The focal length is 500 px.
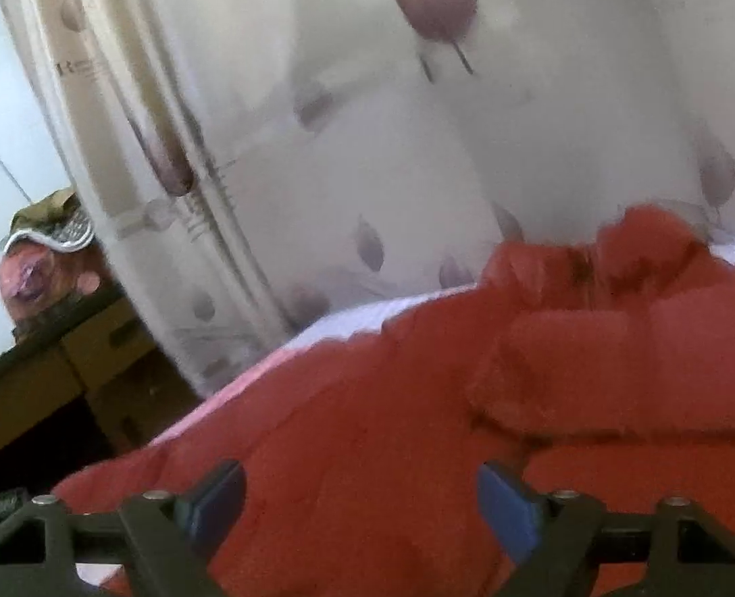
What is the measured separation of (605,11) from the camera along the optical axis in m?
0.37

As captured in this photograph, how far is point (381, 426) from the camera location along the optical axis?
36.7cm

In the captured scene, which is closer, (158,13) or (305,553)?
(305,553)

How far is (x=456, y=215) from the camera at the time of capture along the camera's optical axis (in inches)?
25.06

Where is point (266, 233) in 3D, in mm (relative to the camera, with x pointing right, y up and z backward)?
(-164, 109, -815)

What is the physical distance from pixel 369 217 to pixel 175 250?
1.763ft

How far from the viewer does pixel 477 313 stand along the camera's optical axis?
0.45m

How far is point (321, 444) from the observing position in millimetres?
371

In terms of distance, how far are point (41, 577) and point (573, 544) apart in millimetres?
82

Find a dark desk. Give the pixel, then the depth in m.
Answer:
[17,384], 0.925 m

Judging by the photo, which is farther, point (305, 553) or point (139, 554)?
point (305, 553)

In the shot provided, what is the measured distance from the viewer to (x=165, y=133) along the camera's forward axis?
81.2cm

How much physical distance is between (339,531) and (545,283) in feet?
0.94

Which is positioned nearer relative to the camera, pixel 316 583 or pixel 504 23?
pixel 316 583

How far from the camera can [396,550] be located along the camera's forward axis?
0.775 feet

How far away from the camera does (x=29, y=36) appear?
952 millimetres

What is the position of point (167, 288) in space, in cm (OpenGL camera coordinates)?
(-45.1, 3.1, -108.3)

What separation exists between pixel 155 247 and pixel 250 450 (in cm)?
79.9

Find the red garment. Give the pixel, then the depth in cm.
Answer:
(606, 384), 27.3 cm
